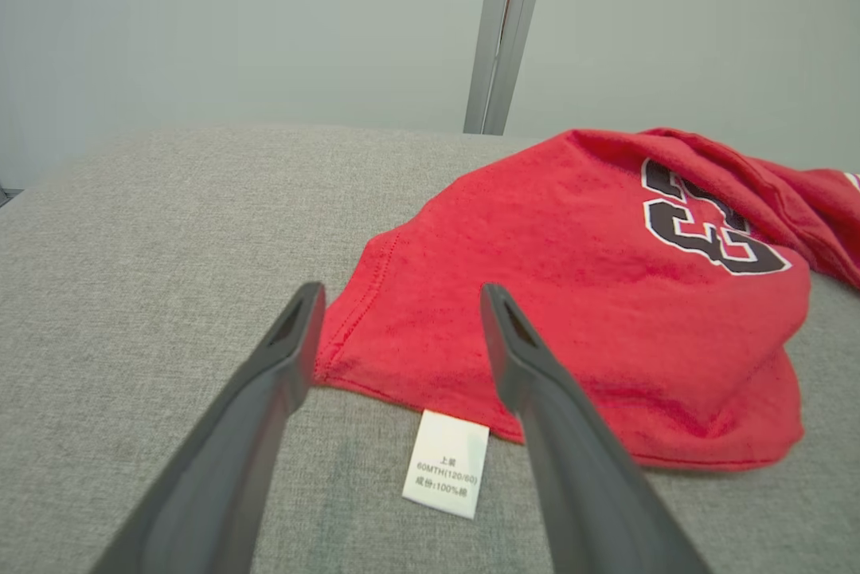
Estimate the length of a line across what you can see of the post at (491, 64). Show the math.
Actual size ≈ 7.3 cm
Edges: (473, 62), (518, 69)
Size in pixels = sqrt((518 - 473)^2 + (69 - 62)^2) = 46 px
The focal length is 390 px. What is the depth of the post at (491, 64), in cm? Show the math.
Depth = focal length * actual size / size in pixels = 390 * 7.3 / 46 = 61.9 cm
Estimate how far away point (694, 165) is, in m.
0.232
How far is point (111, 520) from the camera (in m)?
0.127
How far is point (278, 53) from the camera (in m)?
0.626
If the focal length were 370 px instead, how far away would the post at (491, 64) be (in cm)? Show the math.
Depth = focal length * actual size / size in pixels = 370 * 7.3 / 46 = 58.7 cm
